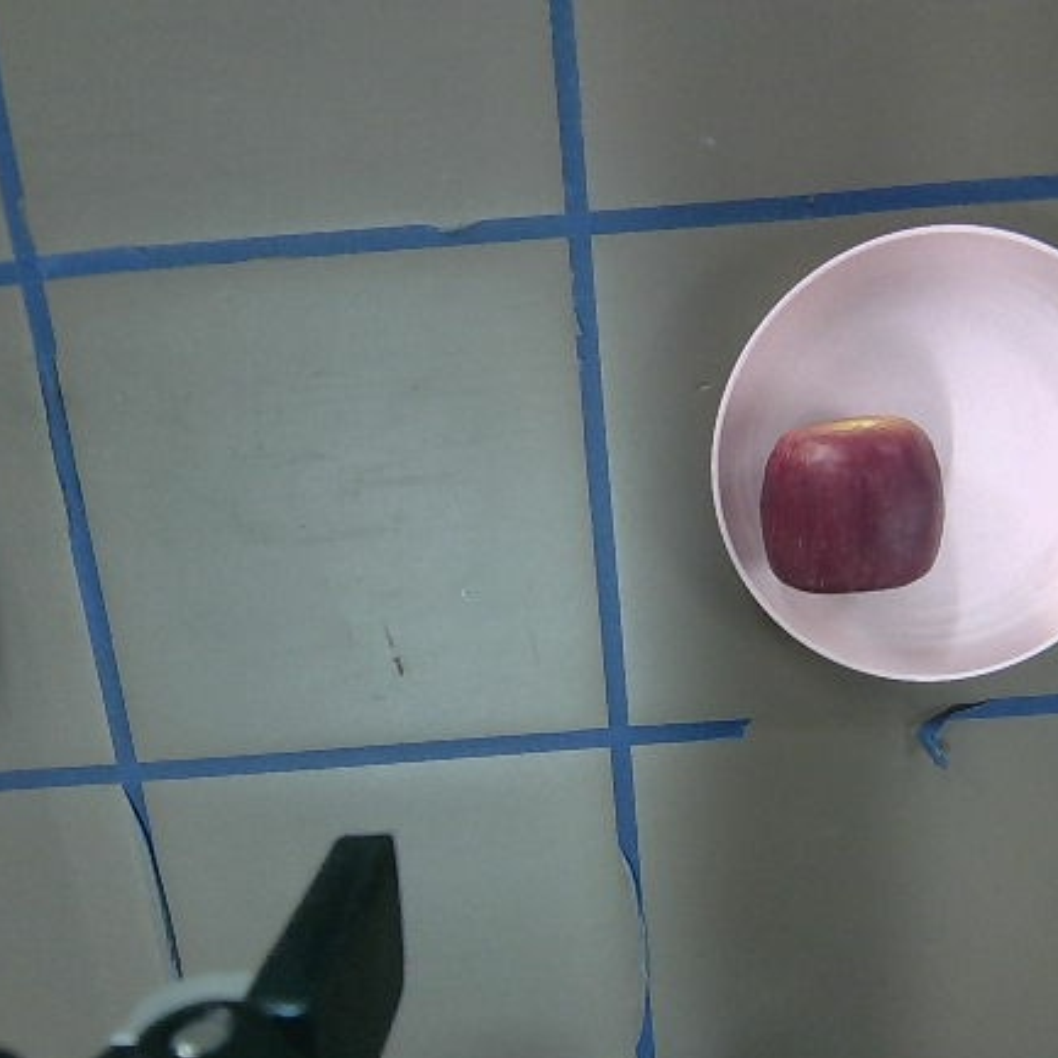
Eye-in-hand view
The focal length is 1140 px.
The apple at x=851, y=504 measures 7.3cm across.
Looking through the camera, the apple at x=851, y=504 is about 44.4cm away.
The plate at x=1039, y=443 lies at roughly 50.9cm from the camera.
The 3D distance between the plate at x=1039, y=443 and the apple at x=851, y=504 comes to 11.9cm.
